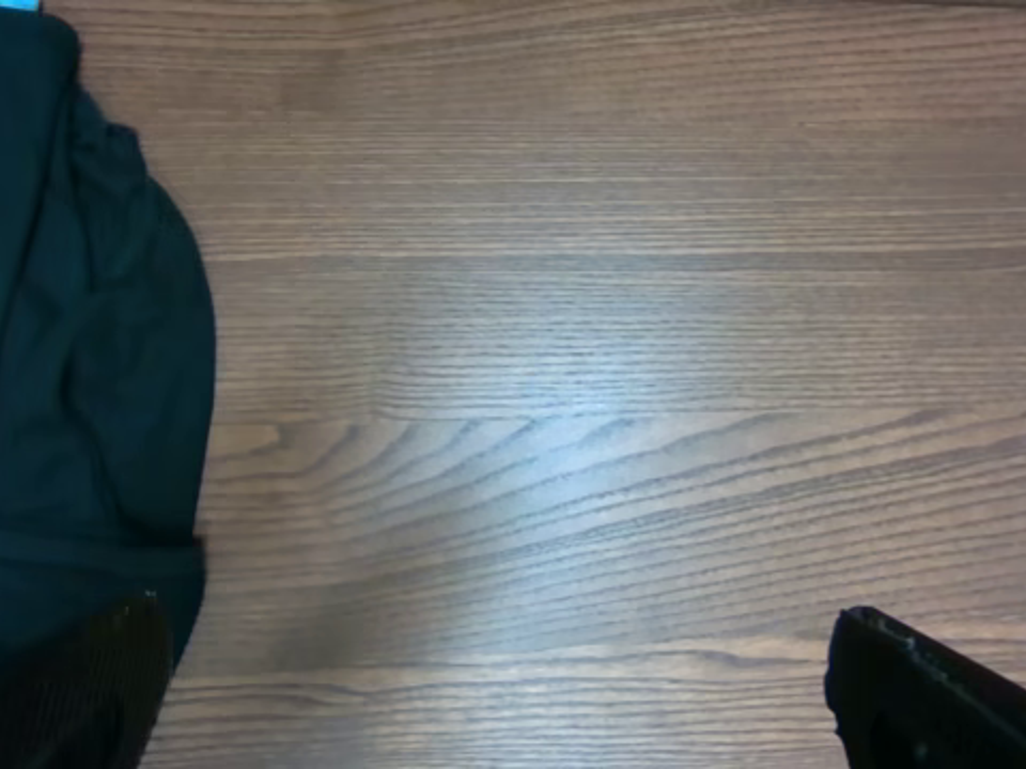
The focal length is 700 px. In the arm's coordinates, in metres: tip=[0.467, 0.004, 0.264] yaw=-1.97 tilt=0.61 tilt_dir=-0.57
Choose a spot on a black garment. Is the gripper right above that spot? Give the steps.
Black garment: at (18, 323)
Spot straight below the gripper: (435, 526)
Offset right in the picture ≈ -0.196 m
Offset up in the picture ≈ 0.091 m
Picture right, in the arm's axes = (cos(yaw), sin(yaw)) = (cos(-1.97), sin(-1.97)) = (-0.389, -0.921)
Picture up, in the arm's axes = (-sin(yaw), cos(yaw)) = (0.921, -0.389)
Move = offset right × picture right + offset up × picture up = -0.196 × (-0.389, -0.921) + 0.091 × (0.921, -0.389) = (0.160, 0.145) m
Target = tip + move = (0.467, 0.004) + (0.160, 0.145) = (0.627, 0.149) m
Distance to move = √(0.160² + 0.145²) = 0.216 m
Lined up (within 0.02 m)? 0.216 ≥ 0.02, so no
